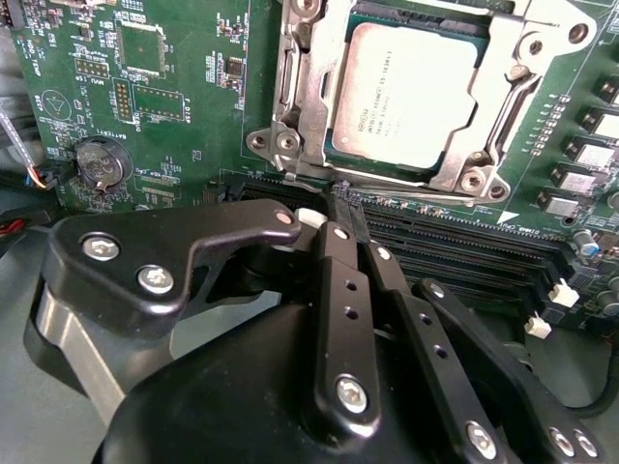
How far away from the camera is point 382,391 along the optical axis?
0.076 meters

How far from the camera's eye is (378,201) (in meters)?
0.156

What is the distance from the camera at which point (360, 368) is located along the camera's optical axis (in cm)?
6.9

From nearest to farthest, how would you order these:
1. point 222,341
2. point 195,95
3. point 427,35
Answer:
1. point 222,341
2. point 427,35
3. point 195,95

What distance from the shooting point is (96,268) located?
6.7 centimetres

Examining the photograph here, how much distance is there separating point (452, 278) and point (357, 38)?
0.110 meters

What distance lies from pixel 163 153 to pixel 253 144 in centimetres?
4.0

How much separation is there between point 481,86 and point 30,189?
0.213 metres

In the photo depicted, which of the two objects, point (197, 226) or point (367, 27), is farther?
point (367, 27)

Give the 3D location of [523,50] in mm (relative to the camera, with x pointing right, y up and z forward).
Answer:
(64, 53, 113)

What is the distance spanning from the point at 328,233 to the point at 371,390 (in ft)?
0.184

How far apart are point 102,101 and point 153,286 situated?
11.4cm

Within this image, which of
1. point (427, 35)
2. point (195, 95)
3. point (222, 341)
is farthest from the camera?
point (195, 95)

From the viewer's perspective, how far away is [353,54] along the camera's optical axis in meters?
0.119

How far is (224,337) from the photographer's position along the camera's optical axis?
7.3 centimetres

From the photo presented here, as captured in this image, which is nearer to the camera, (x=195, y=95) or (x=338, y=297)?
(x=338, y=297)

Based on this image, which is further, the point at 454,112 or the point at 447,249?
the point at 447,249

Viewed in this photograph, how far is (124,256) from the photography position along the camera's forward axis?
0.239 feet

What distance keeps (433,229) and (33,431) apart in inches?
6.11

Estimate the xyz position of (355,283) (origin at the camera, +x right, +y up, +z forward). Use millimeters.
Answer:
(12, -13, 96)

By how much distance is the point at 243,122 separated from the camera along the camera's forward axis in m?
0.146

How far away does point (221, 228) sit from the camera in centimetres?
9.5

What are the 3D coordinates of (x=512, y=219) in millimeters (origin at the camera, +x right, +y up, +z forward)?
(82, 4, 153)
